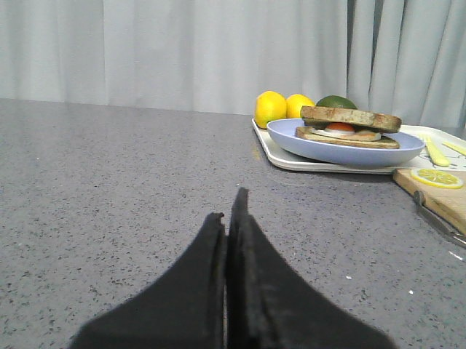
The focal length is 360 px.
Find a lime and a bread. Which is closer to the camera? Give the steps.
Lime: pixel (330, 101), depth ≈ 67.2 cm
Bread: pixel (317, 116), depth ≈ 51.8 cm
Depths: 51.8 < 67.2
Closer to the camera: bread
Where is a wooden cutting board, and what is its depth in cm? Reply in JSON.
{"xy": [447, 203], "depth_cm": 37.2}
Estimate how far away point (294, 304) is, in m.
0.07
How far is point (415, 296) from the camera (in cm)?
25.7
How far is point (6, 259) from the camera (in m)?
0.26
